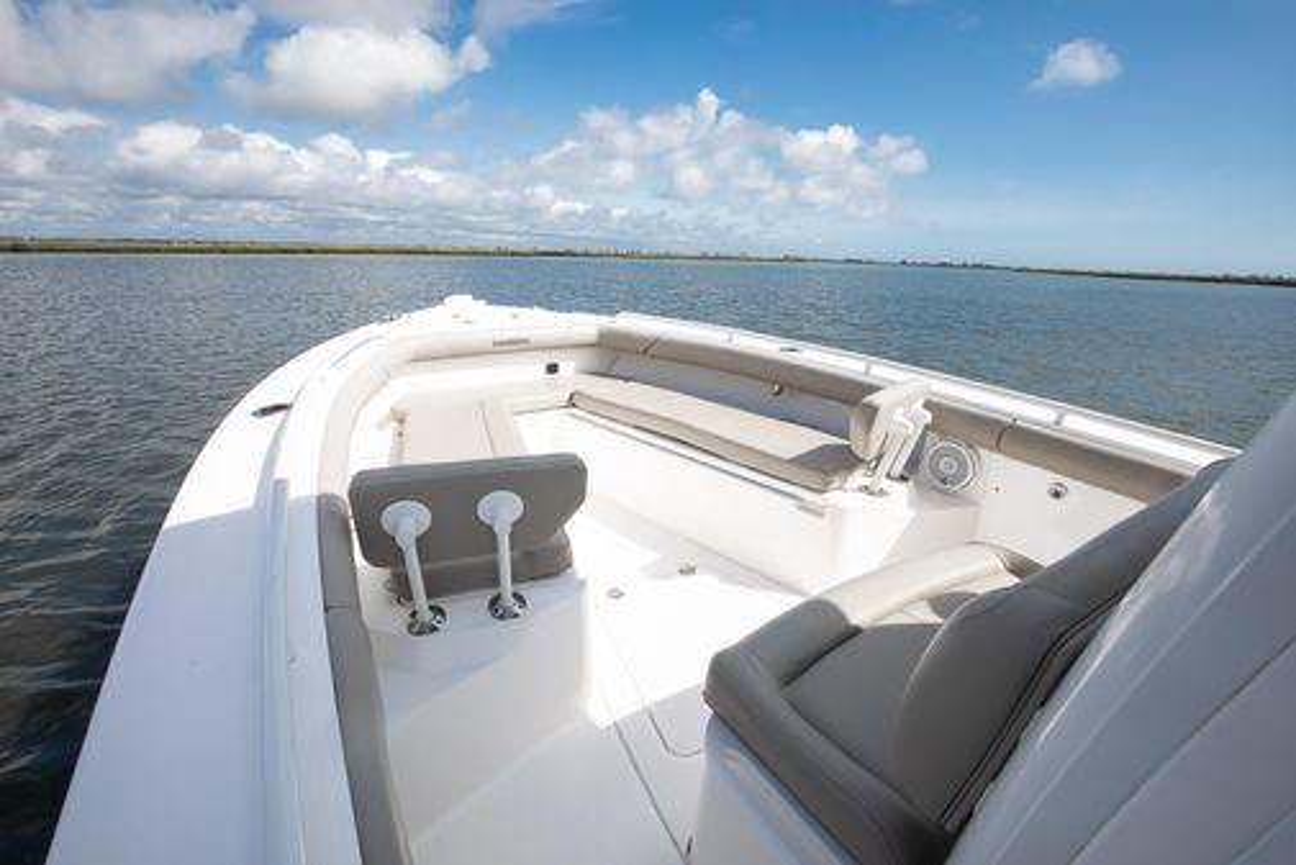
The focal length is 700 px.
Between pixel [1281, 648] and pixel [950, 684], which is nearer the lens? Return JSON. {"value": "pixel [1281, 648]"}
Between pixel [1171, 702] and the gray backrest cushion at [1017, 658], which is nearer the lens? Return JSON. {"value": "pixel [1171, 702]"}
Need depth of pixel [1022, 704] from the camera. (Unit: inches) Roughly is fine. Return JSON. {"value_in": 39}
